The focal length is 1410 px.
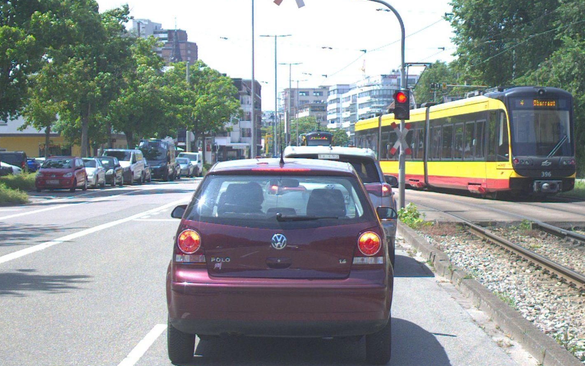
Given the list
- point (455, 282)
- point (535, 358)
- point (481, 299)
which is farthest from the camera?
point (455, 282)

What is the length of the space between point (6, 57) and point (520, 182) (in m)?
22.5

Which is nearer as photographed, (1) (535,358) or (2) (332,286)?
(2) (332,286)

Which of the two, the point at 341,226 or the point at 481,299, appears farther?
the point at 481,299

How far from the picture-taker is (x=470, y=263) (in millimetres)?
19477

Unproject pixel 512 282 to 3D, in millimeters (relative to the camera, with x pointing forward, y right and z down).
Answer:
(16970, 2659, 1191)

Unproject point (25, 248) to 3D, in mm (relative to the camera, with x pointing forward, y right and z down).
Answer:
(21681, -4090, 1003)

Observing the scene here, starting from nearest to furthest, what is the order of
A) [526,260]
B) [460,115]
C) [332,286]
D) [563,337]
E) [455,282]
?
[332,286] → [563,337] → [455,282] → [526,260] → [460,115]

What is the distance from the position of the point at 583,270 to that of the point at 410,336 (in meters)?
7.71

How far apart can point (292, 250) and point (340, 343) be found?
0.70 meters

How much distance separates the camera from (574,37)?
252 ft

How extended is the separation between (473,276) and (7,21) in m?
43.0

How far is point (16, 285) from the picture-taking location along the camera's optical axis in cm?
1595

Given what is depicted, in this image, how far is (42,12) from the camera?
184ft

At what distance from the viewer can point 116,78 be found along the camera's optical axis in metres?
76.1

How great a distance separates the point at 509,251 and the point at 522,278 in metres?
4.64

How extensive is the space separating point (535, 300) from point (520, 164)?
88.9 feet

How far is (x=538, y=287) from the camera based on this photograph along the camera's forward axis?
1648 cm

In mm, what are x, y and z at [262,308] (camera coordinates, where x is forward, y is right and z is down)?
(9573, -201, 847)

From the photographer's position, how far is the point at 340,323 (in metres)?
9.54

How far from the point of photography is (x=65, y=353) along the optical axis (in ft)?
34.7

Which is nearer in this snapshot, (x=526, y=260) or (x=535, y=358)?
(x=535, y=358)

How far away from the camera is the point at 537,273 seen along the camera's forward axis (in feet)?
60.2
